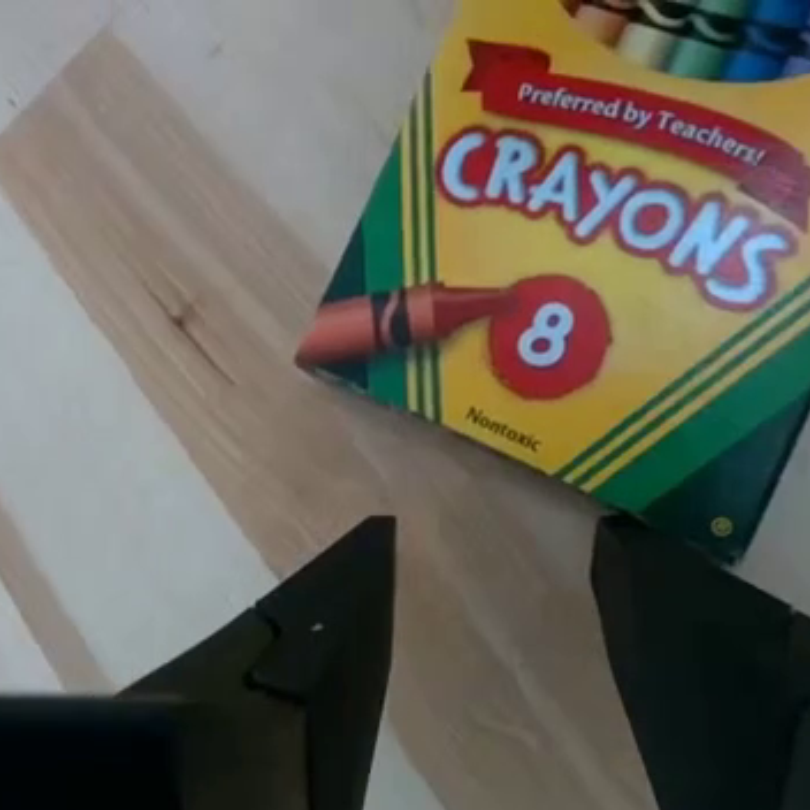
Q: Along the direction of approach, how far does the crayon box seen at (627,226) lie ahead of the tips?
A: 0.013 m in the pointing direction.
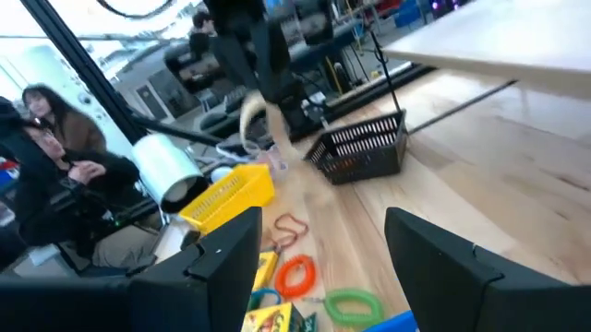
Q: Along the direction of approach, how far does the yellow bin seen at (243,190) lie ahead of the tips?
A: 0.358 m in the pointing direction.
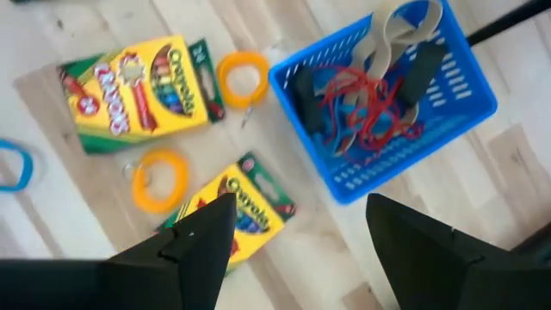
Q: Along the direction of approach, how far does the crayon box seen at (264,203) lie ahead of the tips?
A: 0.117 m in the pointing direction.
